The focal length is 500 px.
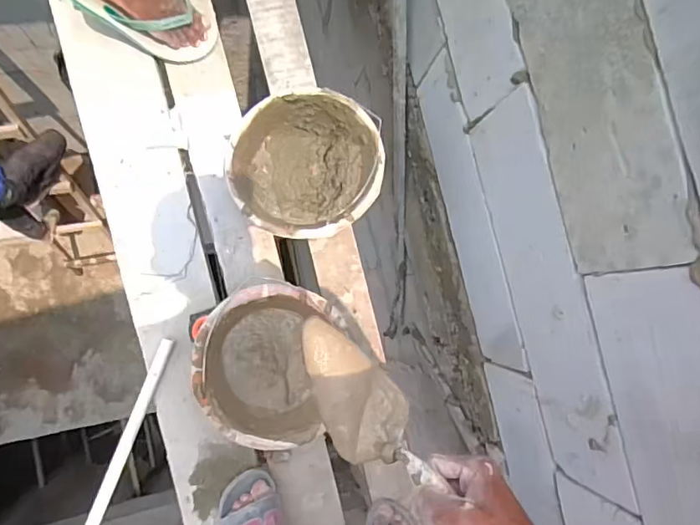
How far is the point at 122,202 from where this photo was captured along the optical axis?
902mm

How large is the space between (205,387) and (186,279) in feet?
0.767

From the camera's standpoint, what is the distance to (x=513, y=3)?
67.9 centimetres

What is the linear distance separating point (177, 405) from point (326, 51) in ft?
4.716

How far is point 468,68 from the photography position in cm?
83.9

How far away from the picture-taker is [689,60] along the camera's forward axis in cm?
45.0

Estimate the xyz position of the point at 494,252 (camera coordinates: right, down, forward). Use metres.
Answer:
(0.254, -0.018, 0.890)

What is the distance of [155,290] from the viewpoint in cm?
91.6

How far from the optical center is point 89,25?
2.928 ft

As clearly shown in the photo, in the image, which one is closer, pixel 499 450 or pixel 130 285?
pixel 130 285

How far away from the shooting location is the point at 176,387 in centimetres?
90.4

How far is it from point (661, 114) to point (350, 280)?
624 millimetres

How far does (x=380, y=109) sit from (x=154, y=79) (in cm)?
62.9

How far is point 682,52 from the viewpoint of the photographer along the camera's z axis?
0.454m

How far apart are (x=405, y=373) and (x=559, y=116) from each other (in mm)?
1118

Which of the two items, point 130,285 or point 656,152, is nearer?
point 656,152

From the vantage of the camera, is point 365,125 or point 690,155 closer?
point 690,155

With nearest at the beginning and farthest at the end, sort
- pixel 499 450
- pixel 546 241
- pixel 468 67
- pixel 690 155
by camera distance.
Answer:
1. pixel 690 155
2. pixel 546 241
3. pixel 468 67
4. pixel 499 450

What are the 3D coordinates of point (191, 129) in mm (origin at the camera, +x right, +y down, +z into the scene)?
(-300, -251, 944)

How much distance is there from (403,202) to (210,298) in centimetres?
58.1

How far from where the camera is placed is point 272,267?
0.956 metres

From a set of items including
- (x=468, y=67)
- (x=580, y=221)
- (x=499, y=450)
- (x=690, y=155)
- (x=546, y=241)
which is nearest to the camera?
(x=690, y=155)

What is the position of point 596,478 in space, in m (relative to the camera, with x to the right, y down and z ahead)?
(0.356, 0.312, 0.732)
